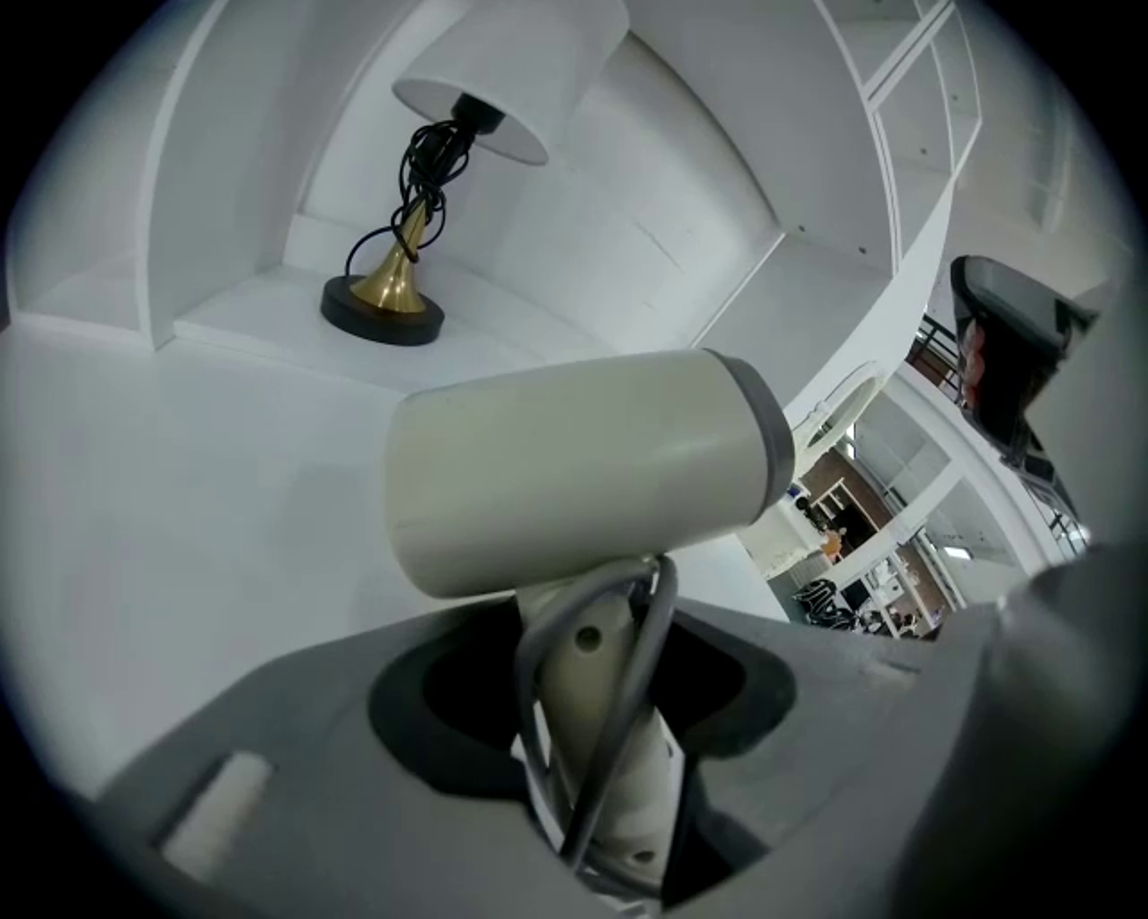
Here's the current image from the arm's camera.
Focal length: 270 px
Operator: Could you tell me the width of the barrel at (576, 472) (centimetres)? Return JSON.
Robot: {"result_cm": 5.6}
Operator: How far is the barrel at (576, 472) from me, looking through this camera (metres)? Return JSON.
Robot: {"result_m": 0.064}
